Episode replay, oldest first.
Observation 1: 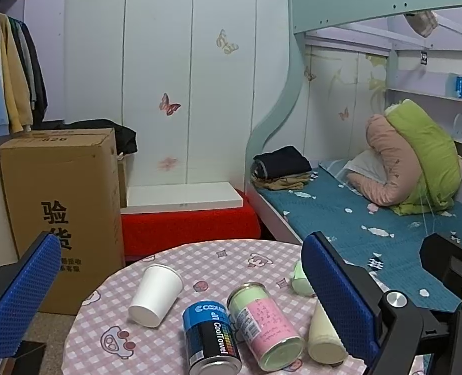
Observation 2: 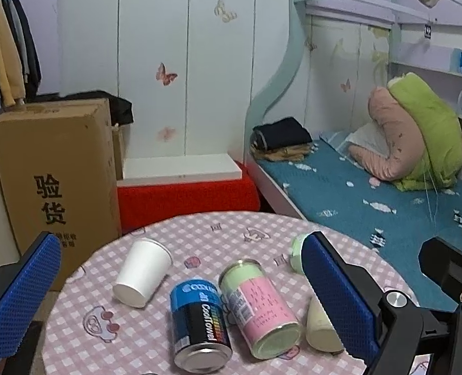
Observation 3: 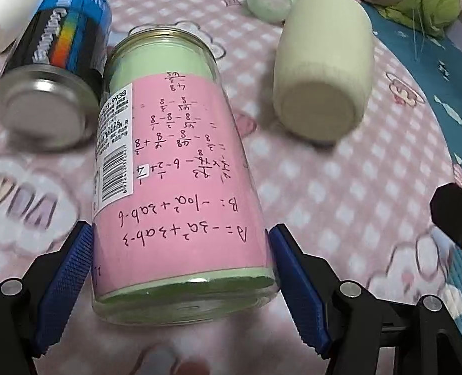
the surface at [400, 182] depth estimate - 21.6 centimeters
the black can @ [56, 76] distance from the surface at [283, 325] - 16.9 centimeters
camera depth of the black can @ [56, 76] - 12.3 centimeters
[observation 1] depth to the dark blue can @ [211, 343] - 34.4 centimeters
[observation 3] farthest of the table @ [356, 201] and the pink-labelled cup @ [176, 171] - The table
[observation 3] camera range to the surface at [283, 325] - 14.8 centimeters
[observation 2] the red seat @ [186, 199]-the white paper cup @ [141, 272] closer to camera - The white paper cup
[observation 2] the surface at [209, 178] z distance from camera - 163.3 centimeters
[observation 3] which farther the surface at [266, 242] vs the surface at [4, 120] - The surface at [4, 120]
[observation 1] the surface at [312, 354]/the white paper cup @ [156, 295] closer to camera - The surface at [312, 354]
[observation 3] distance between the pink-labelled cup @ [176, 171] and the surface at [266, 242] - 3.9 centimeters
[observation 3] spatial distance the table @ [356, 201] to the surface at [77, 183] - 17.8 centimeters
